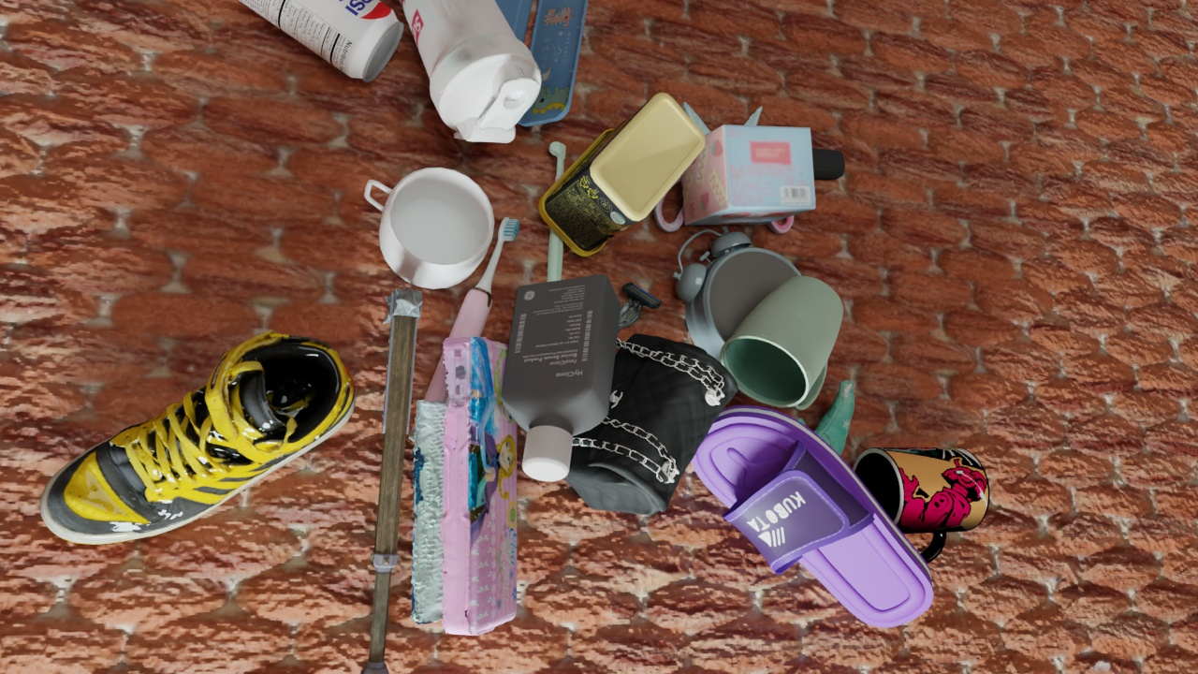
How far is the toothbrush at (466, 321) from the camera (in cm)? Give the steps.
Edge pixels: (512, 218), (437, 403)
Physical span across the line of sight ≈ 17.6 cm
Span in pixels = √((512 − 437)² + (403 − 218)²) = 200 px
Focal length ≈ 860 px
Distance = focal length × physical span ÷ span in pixels = 860 × 17.6 ÷ 200 = 75.7 cm
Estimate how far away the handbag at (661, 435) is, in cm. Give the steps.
Edge pixels: (685, 343), (607, 511)
Physical span across the line of sight ≈ 15.6 cm
Span in pixels = √((685 − 607)² + (511 − 343)²) = 185 px
Distance = focal length × physical span ÷ span in pixels = 860 × 15.6 ÷ 185 = 72.5 cm
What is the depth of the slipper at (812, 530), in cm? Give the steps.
Edge pixels: (719, 415), (911, 621)
Physical span across the line of sight ≈ 24.9 cm
Span in pixels = √((911 − 719)² + (621 − 415)²) = 282 px
Distance = focal length × physical span ÷ span in pixels = 860 × 24.9 ÷ 282 = 75.9 cm
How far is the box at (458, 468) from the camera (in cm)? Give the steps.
Edge pixels: (465, 336), (463, 636)
Physical span across the line of sight ≈ 24.5 cm
Span in pixels = √((465 − 463)² + (636 − 336)²) = 300 px
Distance = focal length × physical span ÷ span in pixels = 860 × 24.5 ÷ 300 = 70.2 cm
